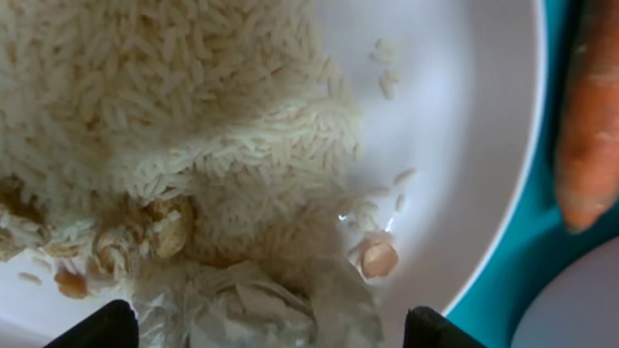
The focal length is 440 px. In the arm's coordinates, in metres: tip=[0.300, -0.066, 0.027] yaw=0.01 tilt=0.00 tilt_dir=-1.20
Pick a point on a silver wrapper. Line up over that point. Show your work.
Silver wrapper: at (259, 338)
Spot straight below the gripper: (268, 323)
Error right in the image ≈ -0.001 m
Error up in the image ≈ 0.000 m
Image right, in the arm's axes = (cos(yaw), sin(yaw)) = (cos(0.01), sin(0.01)) = (1.000, 0.010)
Image up, in the arm's axes = (-sin(yaw), cos(yaw)) = (-0.010, 1.000)
Move = error right · image right + error up · image up = -0.001 · (1.000, 0.010) + 0.000 · (-0.010, 1.000) = (-0.001, 0.000) m
New position = tip + move = (0.300, -0.066) + (-0.001, 0.000) = (0.299, -0.066) m
Length of the move = √((-0.001)² + 0.000²) = 0.001 m
Already lined up (within 0.02 m)? 0.001 < 0.02, so yes
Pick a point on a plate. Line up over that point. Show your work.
Plate: at (471, 130)
Spot straight below the gripper: (268, 323)
Error right in the image ≈ 0.046 m
Error up in the image ≈ 0.037 m
Image right, in the arm's axes = (cos(yaw), sin(yaw)) = (cos(0.01), sin(0.01)) = (1.000, 0.010)
Image up, in the arm's axes = (-sin(yaw), cos(yaw)) = (-0.010, 1.000)
Move = error right · image right + error up · image up = 0.046 · (1.000, 0.010) + 0.037 · (-0.010, 1.000) = (0.046, 0.037) m
New position = tip + move = (0.300, -0.066) + (0.046, 0.037) = (0.346, -0.029) m
Length of the move = √(0.046² + 0.037²) = 0.059 m
Already lined up (within 0.02 m)? 0.059 ≥ 0.02, so no
